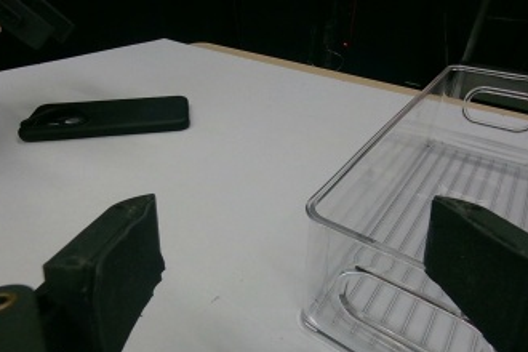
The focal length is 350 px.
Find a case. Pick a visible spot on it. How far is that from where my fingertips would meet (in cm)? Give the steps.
Where the fingertips would meet: at (290, 211), depth ≈ 11.2 cm
Case: at (104, 117), depth ≈ 35.9 cm
Forward = object depth - fingertip depth = 35.9 - 11.2 = 24.7 cm
Right of the fingertips ≈ -17.3 cm
Down from the fingertips ≈ -8.3 cm
Straight-line distance = √(forward² + right² + down²) = √(24.7² + (-17.3)² + (-8.3)²) = 31.3 cm
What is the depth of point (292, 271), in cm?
20.8
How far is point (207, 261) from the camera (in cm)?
21.3
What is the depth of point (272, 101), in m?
0.43
